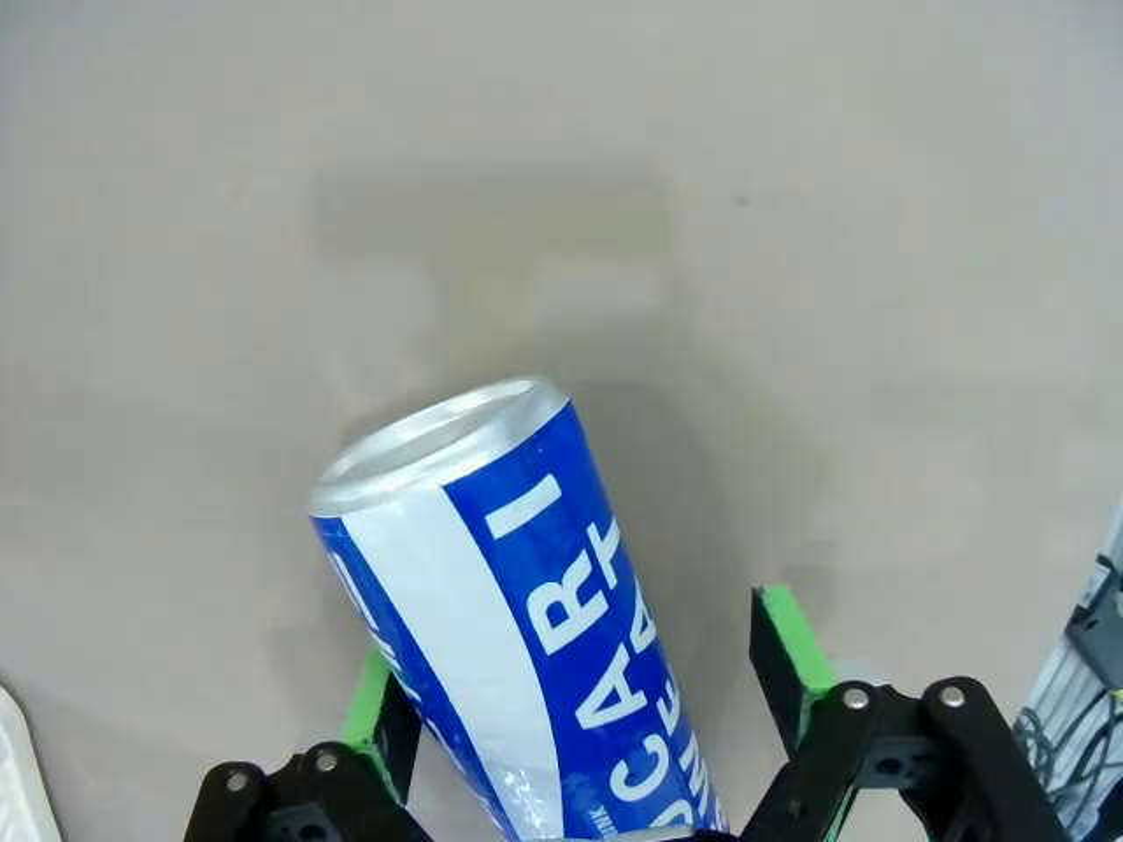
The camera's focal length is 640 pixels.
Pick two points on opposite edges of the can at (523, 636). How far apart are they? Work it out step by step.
True size ≈ 4.8 cm
Opposite edges: (400, 683), (642, 593)
Apparent size = √((642 − 400)² + (683 − 593)²) = 258 px
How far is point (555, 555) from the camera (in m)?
0.099
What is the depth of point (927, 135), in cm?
13.7
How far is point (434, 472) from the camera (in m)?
0.092
